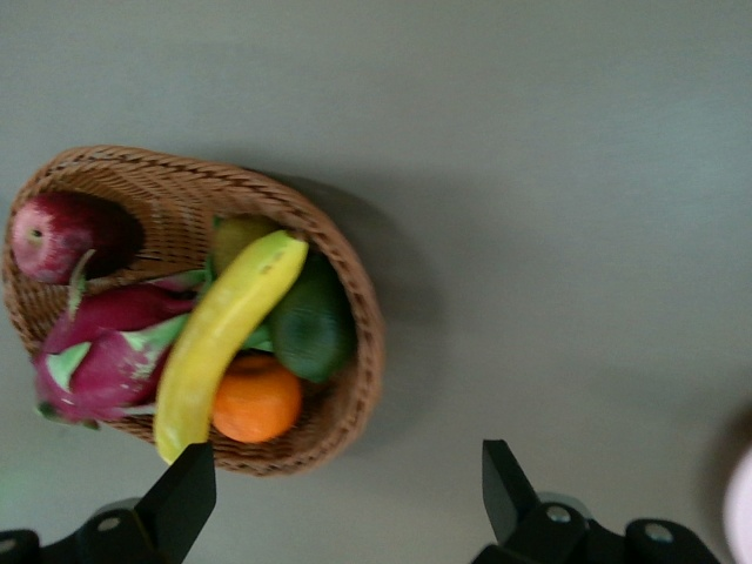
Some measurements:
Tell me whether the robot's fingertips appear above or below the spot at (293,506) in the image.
In the image, the robot's fingertips are above the spot at (293,506).
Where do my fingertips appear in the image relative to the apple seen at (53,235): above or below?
In the image, the fingertips are below the apple seen at (53,235).
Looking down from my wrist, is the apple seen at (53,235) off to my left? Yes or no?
yes
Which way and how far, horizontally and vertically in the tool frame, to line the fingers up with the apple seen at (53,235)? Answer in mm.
The gripper should go 226 millimetres to the left and 75 millimetres up.
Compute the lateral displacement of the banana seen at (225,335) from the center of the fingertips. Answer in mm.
Maybe 93 millimetres to the left.
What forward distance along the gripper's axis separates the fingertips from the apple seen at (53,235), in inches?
7.0 inches ahead.
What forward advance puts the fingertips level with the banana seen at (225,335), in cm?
15.0 centimetres from the fingertips.
